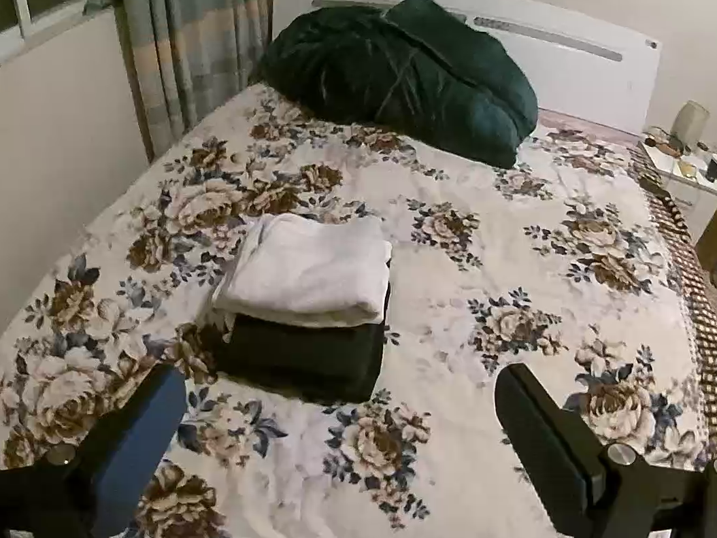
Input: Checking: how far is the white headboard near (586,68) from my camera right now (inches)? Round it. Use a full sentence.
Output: In camera coordinates, the white headboard near (586,68) has a depth of 58 in.
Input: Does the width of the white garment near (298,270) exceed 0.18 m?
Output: yep
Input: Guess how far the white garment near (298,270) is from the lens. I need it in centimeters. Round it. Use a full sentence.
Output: In camera coordinates, the white garment near (298,270) has a depth of 65 cm.
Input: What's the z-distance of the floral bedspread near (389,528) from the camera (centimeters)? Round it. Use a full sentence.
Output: The range from the camera to the floral bedspread near (389,528) is 54 cm.
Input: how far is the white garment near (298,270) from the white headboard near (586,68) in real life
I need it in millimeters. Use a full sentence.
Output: The straight-line distance between the white headboard near (586,68) and the white garment near (298,270) is 1655 mm.
